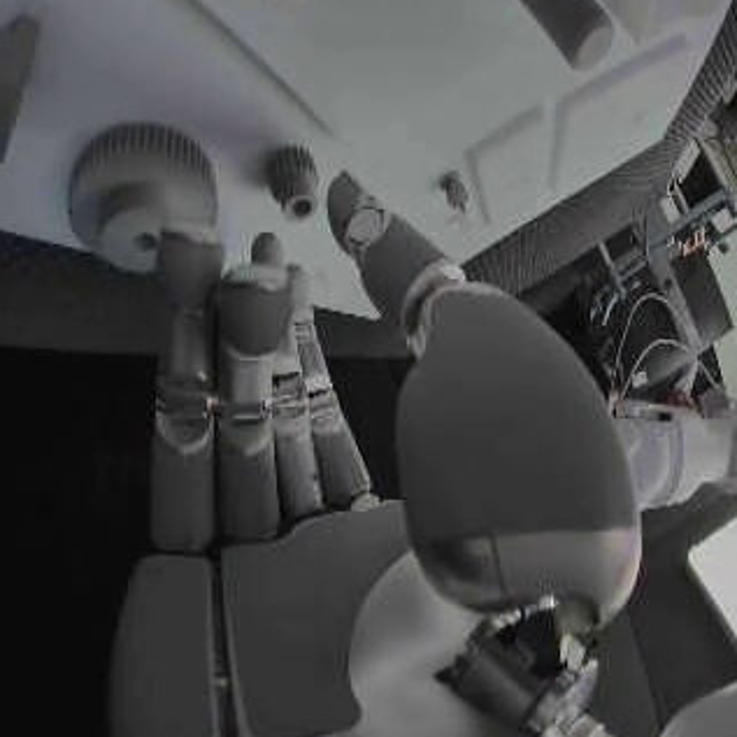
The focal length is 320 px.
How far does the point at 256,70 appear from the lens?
0.268ft

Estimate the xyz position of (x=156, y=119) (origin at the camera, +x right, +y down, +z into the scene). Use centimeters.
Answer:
(-7.4, -6.6, 8.0)

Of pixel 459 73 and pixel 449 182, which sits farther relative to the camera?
pixel 449 182

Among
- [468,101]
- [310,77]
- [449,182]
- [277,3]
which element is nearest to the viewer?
[277,3]

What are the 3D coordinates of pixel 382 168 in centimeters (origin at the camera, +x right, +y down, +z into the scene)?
(0.7, -8.4, 15.0)

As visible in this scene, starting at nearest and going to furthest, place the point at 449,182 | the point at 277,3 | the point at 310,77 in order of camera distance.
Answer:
the point at 277,3 < the point at 310,77 < the point at 449,182

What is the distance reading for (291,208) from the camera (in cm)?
12.0

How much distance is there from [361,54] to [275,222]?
9.3cm

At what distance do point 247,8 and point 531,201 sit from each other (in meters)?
0.26

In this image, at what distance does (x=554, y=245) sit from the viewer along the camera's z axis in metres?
0.41

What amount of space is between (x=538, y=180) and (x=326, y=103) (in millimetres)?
197

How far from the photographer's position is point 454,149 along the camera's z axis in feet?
0.51

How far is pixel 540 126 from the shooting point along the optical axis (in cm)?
14.7

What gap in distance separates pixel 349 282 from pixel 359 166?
126 millimetres

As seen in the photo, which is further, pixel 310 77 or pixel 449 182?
pixel 449 182

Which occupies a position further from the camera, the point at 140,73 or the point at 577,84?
the point at 577,84

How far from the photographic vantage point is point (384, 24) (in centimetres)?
7.2

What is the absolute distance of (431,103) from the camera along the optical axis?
112 mm

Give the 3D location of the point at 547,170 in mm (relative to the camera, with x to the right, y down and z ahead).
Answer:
(140, -121, 200)

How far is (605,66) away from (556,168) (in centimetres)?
8.9

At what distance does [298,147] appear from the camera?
0.12m

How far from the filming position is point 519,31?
3.30 inches
